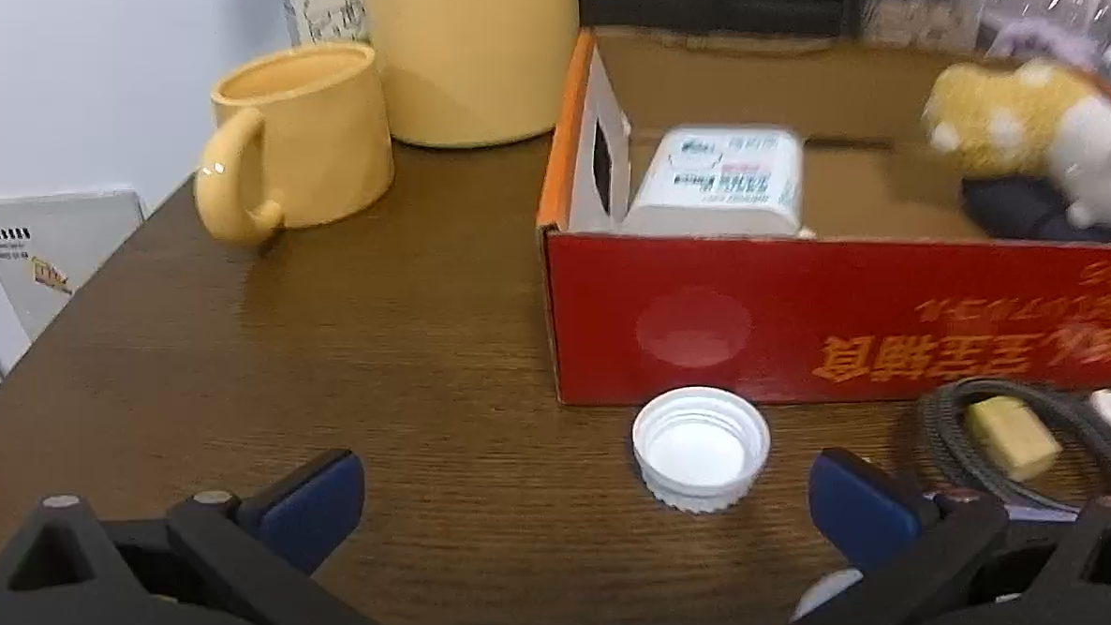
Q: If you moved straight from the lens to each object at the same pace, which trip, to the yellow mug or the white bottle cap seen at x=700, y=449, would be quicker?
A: The white bottle cap
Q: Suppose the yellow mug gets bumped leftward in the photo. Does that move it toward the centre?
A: No
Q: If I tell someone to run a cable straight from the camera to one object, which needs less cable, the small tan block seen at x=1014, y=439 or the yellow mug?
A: The small tan block
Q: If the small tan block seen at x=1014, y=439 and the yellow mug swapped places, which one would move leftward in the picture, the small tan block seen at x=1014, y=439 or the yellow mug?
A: The small tan block
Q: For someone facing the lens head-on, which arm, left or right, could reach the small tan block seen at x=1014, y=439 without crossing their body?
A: Left
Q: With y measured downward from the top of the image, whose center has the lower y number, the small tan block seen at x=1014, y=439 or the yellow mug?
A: The yellow mug
